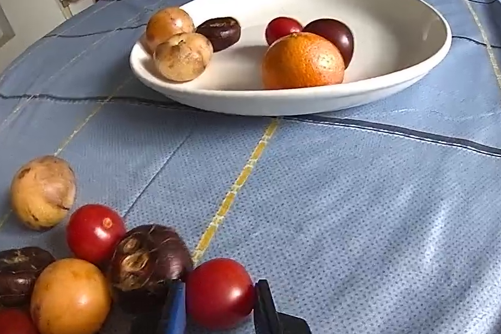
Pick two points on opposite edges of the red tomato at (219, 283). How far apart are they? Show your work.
True span ≈ 2.6 cm
Opposite edges: (217, 258), (223, 328)
Span in the image = √((223 − 217)² + (328 − 258)²) = 70 px
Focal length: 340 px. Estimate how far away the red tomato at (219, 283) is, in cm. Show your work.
Distance = focal length × true span ÷ span in the image = 340 × 2.6 ÷ 70 = 12.6 cm
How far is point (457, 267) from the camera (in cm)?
11.7
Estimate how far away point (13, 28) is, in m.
1.098
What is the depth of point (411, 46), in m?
0.211
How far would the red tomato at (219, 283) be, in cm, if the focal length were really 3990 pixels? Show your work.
Distance = focal length × true span ÷ span in the image = 3990 × 2.6 ÷ 70 = 148.2 cm
